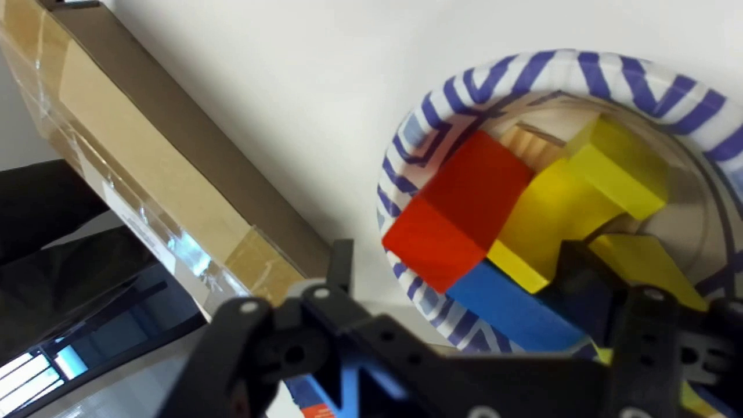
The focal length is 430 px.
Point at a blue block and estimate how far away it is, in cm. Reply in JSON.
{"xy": [486, 291], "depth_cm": 17.3}
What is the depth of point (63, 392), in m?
0.592
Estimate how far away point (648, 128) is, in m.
0.150
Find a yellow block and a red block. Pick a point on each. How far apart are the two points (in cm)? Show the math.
Yellow block: at (615, 160), depth ≈ 13.6 cm
Red block: at (439, 237), depth ≈ 14.8 cm
Offset across the image ≈ 6.0 cm
Depth offset = 14.8 - 13.6 = 1.2 cm
Distance = √(offset across the image² + depth offset²) = √(6.0² + 1.2²) = 6.1 cm
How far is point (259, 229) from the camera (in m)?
0.222
